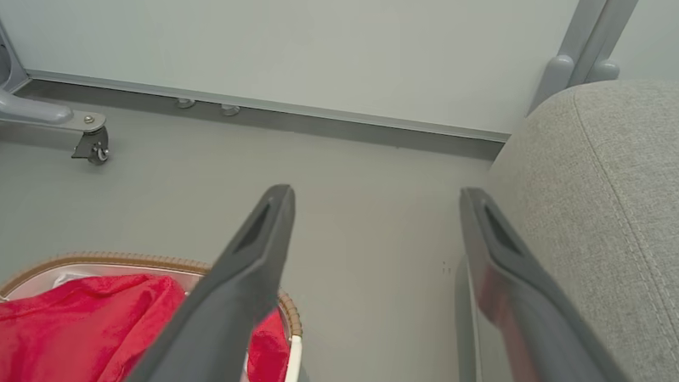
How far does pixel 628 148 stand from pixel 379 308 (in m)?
0.36

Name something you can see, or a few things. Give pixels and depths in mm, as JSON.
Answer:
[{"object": "clothing", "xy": [39, 352], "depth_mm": 386}, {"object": "basket", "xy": [289, 369], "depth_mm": 345}]

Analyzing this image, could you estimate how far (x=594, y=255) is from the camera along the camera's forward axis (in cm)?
26.0

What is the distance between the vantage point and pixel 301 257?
61.6 centimetres

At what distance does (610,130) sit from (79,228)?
69.2 centimetres

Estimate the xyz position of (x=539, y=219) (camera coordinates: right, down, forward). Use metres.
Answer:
(0.155, 0.022, 0.318)

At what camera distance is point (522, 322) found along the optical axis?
0.07 meters

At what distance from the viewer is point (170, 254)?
615 mm

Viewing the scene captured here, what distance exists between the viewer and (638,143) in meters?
0.29

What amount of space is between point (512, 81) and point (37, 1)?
79.3cm

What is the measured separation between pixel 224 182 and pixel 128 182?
0.518 feet

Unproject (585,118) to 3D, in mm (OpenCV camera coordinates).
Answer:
(206, -61, 335)

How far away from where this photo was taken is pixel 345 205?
68.5 centimetres

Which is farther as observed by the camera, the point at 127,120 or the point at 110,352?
the point at 127,120

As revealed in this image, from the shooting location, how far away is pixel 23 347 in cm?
38.4

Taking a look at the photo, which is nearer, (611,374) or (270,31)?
(611,374)

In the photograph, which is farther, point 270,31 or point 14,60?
point 14,60

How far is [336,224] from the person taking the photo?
0.66m
